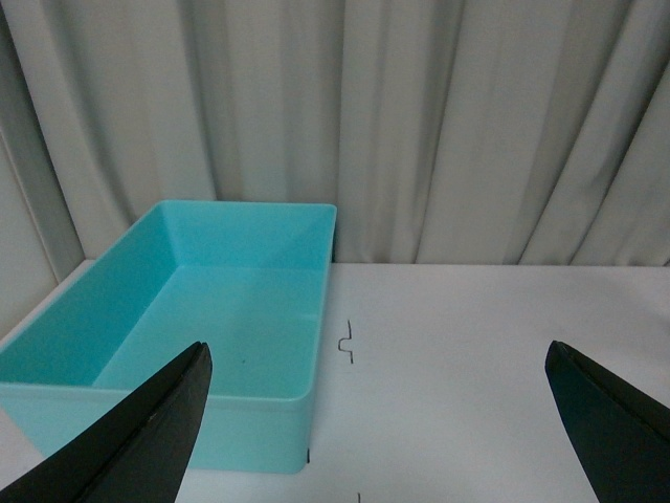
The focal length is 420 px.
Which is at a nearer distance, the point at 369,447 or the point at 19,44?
the point at 369,447

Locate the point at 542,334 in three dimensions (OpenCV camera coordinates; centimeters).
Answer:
(24.8, 9.2, 49.5)

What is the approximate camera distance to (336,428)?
1.249 ft

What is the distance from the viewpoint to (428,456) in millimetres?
358

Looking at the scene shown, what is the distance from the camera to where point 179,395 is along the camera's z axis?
8.2 centimetres

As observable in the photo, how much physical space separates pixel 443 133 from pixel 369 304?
0.749ft

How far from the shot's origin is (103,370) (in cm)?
43.3

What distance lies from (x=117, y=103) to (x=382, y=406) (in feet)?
1.552

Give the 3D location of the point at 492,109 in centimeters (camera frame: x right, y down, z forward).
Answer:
(18.1, -17.0, 47.8)

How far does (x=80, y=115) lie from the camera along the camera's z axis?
0.500 metres

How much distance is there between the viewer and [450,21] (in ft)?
1.473

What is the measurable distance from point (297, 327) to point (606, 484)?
1.391 feet

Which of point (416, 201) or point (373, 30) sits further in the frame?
point (416, 201)

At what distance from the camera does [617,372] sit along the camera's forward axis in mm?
447

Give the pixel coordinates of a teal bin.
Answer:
(261, 419)

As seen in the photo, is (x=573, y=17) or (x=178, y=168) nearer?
(x=573, y=17)

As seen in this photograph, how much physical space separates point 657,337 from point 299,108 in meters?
0.507

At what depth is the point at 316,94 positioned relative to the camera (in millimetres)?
497
